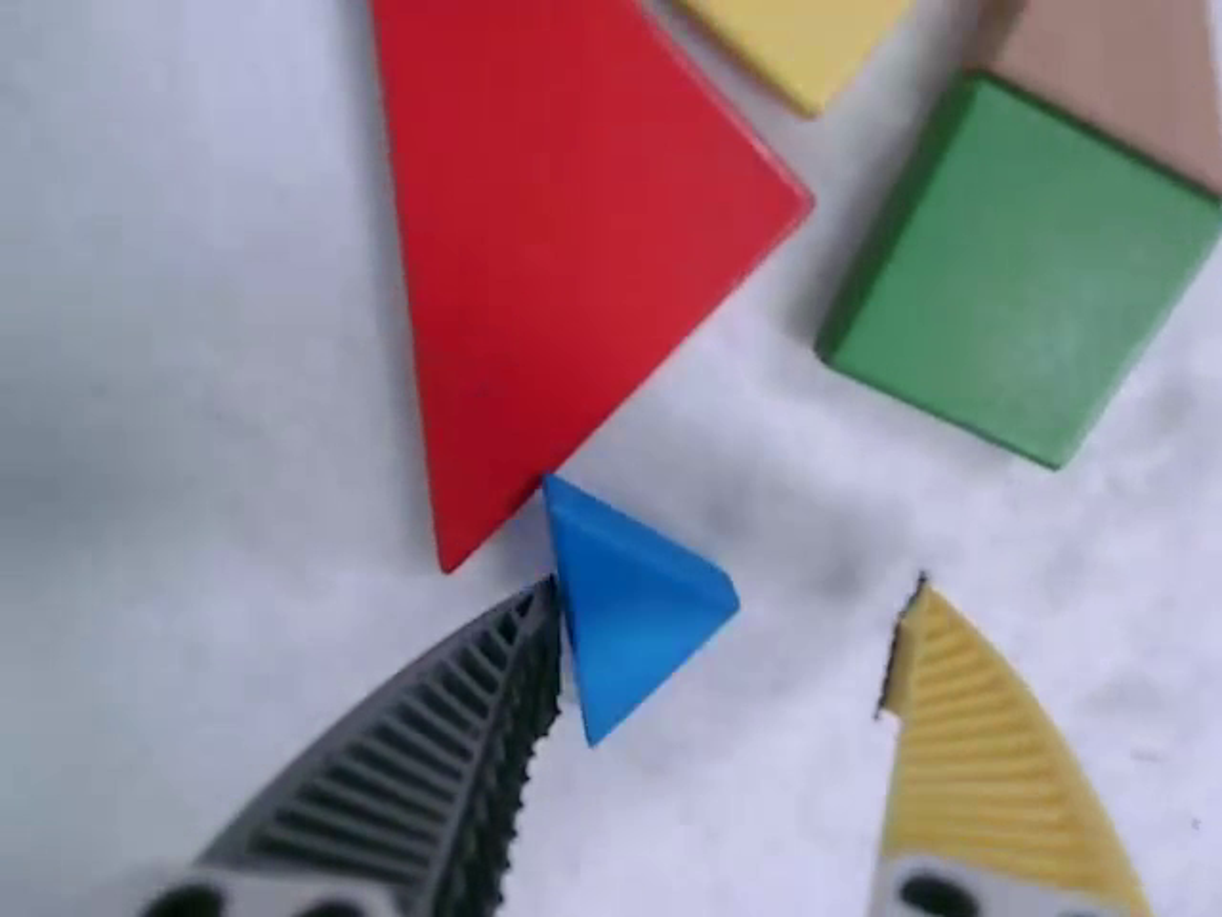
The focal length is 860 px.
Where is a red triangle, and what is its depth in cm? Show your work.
Location: (545, 232)
Edge pixels: (408, 286), (783, 239)
Apparent size = sqrt((783 - 408)^2 + (286 - 239)^2) = 378 px
Real size: about 4.5 cm
Distance from the camera = focal length * real size / apparent size = 860 * 4.5 / 378 = 10.2 cm
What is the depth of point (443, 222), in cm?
10.2
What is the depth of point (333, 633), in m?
0.134
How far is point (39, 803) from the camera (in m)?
0.149
